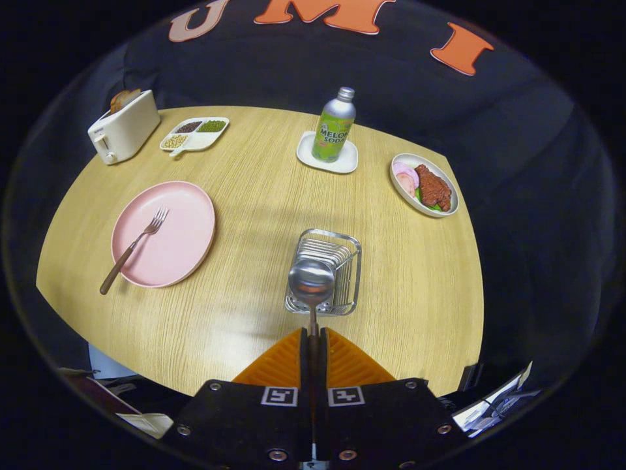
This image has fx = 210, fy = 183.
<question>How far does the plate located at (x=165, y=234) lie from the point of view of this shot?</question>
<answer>29.4 centimetres.</answer>
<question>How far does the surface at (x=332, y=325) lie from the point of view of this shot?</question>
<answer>28.2 centimetres.</answer>
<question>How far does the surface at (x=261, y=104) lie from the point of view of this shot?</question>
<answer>60.1 centimetres.</answer>
